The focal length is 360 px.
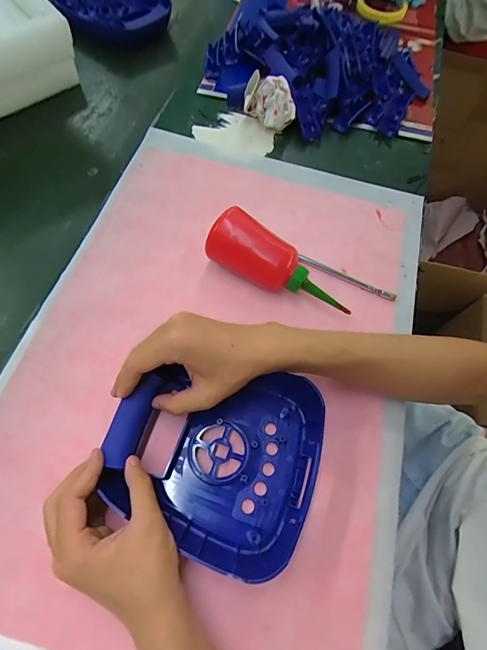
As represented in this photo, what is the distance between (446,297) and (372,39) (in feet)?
2.278

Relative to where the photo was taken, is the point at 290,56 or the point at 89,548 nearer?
the point at 89,548

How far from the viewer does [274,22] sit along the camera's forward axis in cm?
58.2

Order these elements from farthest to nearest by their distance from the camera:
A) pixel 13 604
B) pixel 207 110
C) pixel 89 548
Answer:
pixel 207 110 > pixel 13 604 > pixel 89 548

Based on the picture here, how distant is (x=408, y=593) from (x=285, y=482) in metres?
0.230

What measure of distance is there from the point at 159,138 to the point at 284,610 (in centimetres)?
56.4

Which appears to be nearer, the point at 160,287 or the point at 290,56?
the point at 160,287

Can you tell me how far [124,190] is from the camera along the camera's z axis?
472 millimetres

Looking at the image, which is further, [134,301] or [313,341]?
[134,301]

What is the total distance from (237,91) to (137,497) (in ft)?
1.797

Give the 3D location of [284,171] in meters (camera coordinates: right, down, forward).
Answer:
(0.058, -0.217, 0.514)

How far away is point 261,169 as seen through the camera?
20.27 inches

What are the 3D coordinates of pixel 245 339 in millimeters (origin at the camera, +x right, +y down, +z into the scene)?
(2, 13, 317)

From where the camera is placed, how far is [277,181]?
495mm

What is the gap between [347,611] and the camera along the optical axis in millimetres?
298

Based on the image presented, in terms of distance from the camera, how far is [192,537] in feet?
1.019

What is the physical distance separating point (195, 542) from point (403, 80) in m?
0.709

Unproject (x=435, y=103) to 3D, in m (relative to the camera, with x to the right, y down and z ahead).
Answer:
(0.316, -0.365, 0.601)

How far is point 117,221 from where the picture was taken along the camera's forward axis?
0.455 meters

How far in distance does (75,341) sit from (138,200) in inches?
7.98

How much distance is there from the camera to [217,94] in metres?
0.557

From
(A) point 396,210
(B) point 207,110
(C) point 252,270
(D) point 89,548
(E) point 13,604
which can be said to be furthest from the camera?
(B) point 207,110

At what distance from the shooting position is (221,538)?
31.4 cm
